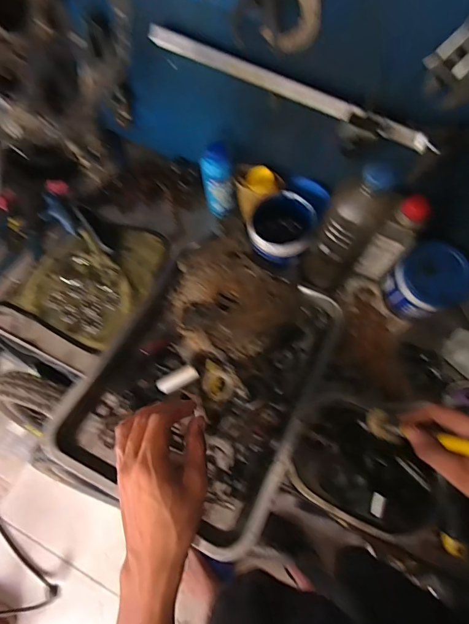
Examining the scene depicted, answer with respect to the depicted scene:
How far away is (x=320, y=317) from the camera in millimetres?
628

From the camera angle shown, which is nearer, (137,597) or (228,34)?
(137,597)

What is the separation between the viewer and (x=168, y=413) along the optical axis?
0.376m

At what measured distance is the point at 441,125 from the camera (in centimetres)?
44.1

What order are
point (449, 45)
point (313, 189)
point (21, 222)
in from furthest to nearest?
point (21, 222), point (313, 189), point (449, 45)

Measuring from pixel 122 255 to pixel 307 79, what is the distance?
395 mm

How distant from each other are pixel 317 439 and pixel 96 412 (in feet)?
1.037

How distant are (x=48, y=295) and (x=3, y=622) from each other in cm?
110.1

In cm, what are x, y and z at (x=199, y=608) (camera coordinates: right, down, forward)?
(-10.3, 88.0, 116.0)

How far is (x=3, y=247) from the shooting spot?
0.681 m

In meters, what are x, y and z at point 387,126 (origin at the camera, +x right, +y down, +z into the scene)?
(0.184, -0.224, 0.471)

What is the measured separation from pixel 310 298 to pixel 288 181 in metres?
0.194

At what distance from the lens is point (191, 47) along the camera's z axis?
505 millimetres

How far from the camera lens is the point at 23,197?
693mm

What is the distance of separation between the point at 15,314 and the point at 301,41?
22.44 inches

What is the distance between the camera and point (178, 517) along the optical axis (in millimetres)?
334

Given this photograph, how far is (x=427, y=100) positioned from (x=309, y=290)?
297mm

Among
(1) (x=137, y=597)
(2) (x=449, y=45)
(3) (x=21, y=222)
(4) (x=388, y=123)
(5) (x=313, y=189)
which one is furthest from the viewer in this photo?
(3) (x=21, y=222)

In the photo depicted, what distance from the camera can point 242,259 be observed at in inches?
25.02

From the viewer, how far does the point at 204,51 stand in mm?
502

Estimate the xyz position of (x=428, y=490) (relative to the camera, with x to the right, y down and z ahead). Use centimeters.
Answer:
(26.4, 24.4, 53.3)

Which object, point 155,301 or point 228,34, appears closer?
point 228,34

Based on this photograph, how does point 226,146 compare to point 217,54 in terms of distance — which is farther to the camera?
point 226,146
